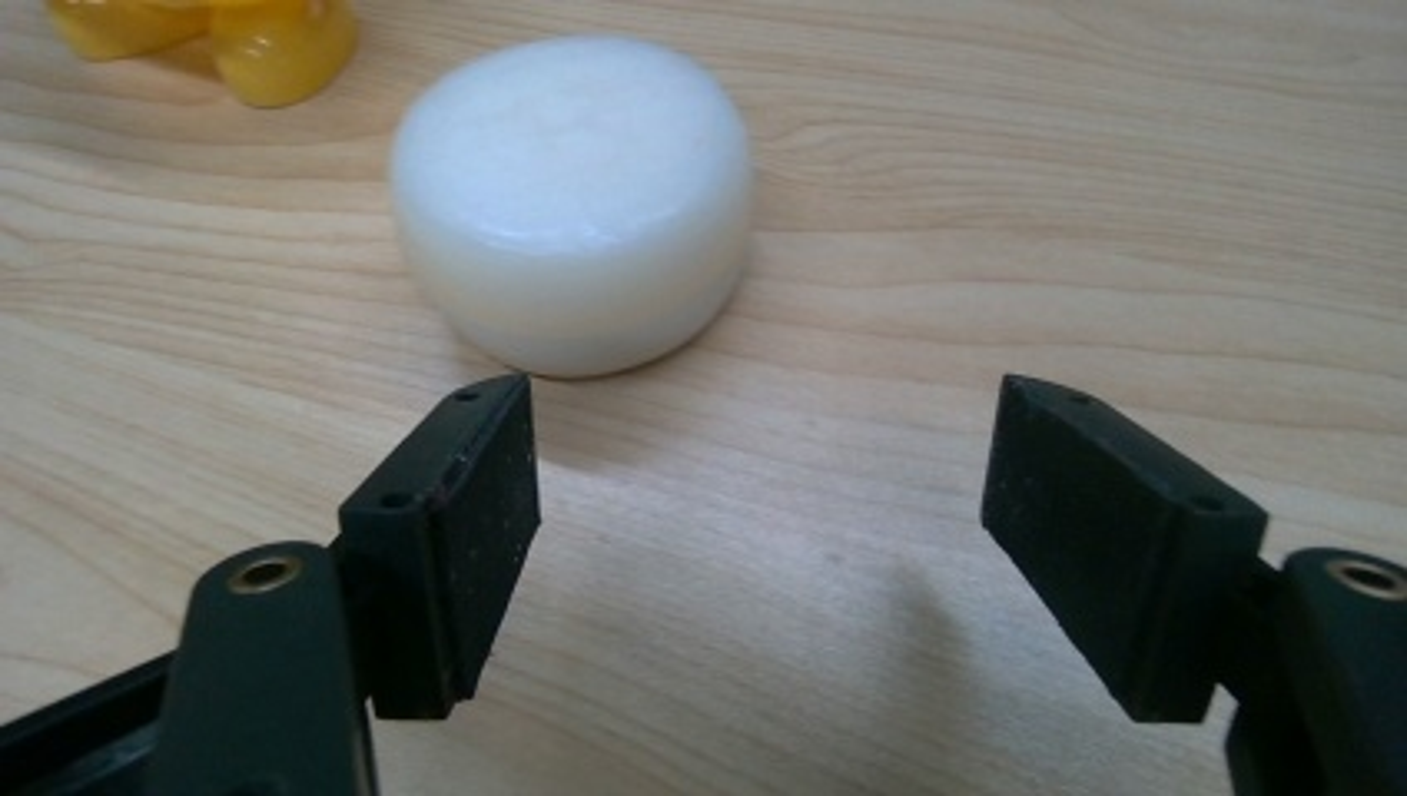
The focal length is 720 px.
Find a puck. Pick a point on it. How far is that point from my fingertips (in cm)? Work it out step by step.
Where the fingertips would meet: at (759, 439), depth ≈ 11.2 cm
Puck: at (572, 200), depth ≈ 11.7 cm
Forward = object depth - fingertip depth = 11.7 - 11.2 = 0.5 cm
Right of the fingertips ≈ -3.0 cm
Down from the fingertips ≈ -3.8 cm
Distance = sqrt(forward^2 + right^2 + down^2) = sqrt(0.5^2 + (-3.0)^2 + (-3.8)^2) = 4.9 cm
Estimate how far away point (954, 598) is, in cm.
11.7
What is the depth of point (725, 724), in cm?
10.7
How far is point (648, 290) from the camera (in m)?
0.120
